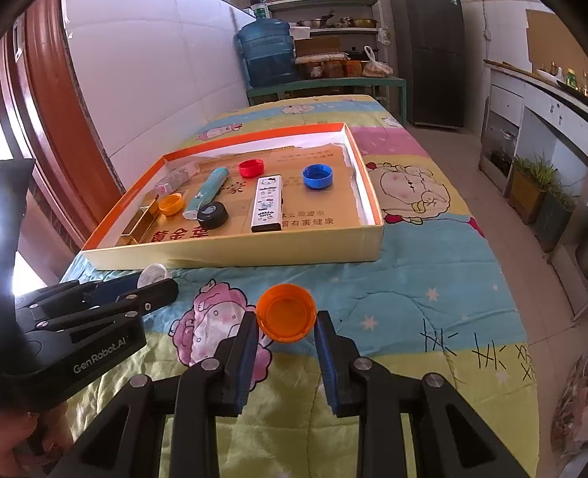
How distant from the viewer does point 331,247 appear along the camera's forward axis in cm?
16.2

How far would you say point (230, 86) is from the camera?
860mm

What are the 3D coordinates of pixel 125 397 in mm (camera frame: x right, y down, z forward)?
(-54, 50, 50)

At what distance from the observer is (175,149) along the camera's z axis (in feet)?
1.68

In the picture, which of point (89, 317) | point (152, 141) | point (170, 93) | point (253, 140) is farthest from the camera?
point (170, 93)

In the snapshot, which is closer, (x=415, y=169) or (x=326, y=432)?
(x=326, y=432)

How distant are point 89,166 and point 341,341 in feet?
1.45

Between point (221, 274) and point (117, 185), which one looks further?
point (117, 185)

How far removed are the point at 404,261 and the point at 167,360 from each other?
0.18 m

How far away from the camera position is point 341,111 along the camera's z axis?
488mm

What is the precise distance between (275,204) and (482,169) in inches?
65.61

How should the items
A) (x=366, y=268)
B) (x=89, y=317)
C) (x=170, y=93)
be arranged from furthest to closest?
(x=170, y=93), (x=366, y=268), (x=89, y=317)

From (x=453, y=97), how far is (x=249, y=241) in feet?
8.04

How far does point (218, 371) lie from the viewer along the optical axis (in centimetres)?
7.2

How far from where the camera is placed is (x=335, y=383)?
0.07 meters

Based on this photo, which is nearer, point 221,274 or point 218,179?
point 221,274

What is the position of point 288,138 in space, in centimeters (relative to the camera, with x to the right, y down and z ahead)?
(-0.8, -14.8, 33.3)

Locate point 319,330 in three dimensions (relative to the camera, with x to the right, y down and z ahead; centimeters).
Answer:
(1.2, 4.1, 10.2)

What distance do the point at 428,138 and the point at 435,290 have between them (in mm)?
1999

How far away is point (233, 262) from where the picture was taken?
180 millimetres

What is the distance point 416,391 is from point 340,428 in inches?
2.21

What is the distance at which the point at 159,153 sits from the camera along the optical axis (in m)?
0.47

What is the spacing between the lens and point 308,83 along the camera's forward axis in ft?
3.37
